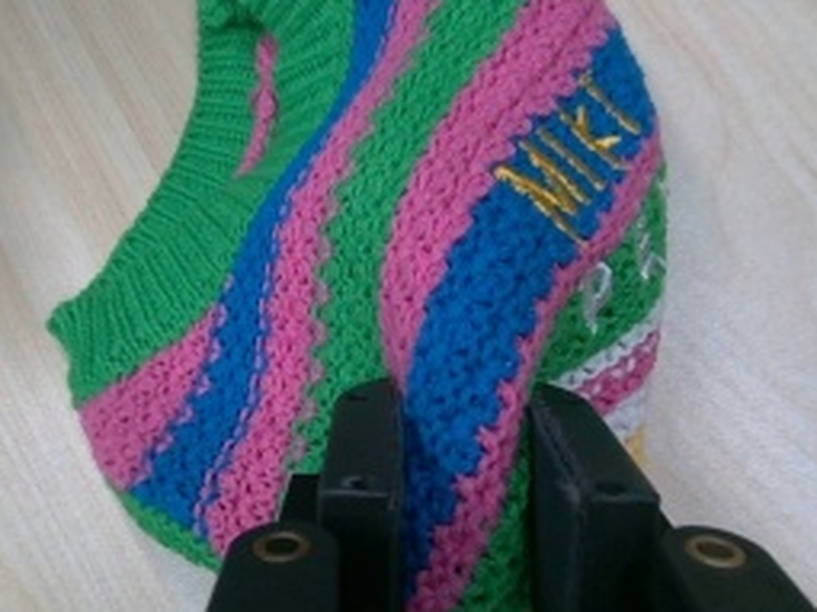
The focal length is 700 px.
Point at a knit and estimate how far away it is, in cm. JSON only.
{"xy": [398, 229], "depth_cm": 9.9}
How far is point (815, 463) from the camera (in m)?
0.13
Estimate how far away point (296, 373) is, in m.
0.11
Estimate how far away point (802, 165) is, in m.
0.14
